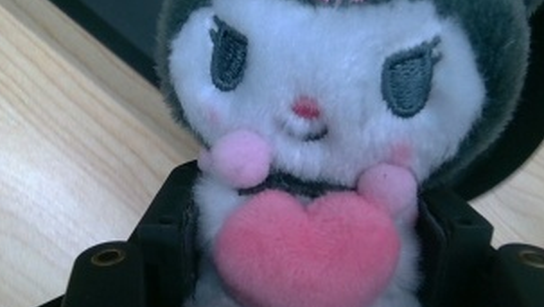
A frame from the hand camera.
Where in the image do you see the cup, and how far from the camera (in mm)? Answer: Cup not visible
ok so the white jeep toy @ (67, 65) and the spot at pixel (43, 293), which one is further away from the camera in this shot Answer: Not found
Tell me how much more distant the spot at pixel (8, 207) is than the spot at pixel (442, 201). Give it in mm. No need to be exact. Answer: Approximately 80 mm
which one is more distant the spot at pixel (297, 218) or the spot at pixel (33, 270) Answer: The spot at pixel (33, 270)
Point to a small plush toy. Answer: (316, 140)
